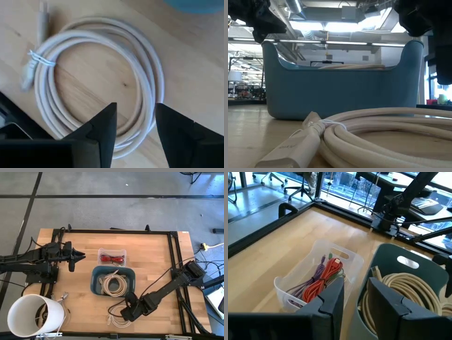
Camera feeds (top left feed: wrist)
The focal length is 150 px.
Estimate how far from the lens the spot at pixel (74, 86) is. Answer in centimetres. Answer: The spot at pixel (74, 86) sits about 17.9 cm away.
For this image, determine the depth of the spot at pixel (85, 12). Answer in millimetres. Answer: The spot at pixel (85, 12) sits about 156 mm away.
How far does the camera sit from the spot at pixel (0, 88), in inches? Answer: That's 9.0 in.
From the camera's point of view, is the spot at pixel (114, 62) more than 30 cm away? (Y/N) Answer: N
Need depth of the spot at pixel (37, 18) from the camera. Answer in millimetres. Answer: I'd say 169 mm.
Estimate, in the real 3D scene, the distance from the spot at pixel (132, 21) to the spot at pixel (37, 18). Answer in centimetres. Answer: Approximately 10.4 cm.
